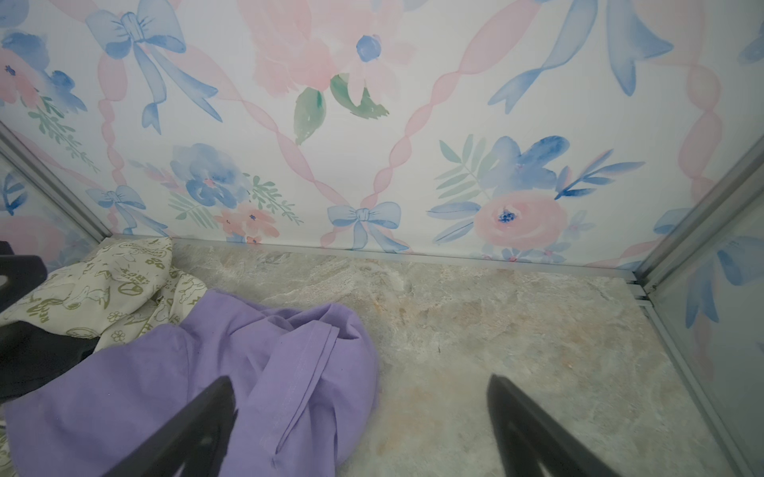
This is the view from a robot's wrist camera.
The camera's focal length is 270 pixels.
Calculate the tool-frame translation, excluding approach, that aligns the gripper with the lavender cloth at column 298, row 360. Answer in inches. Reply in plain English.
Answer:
The in-plane displacement from the gripper axis to the lavender cloth at column 298, row 360 amounts to 3 in left and 7 in down.
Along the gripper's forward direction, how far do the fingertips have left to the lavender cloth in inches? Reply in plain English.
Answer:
The remaining forward travel before the fingers are even with the lavender cloth is 7 in.
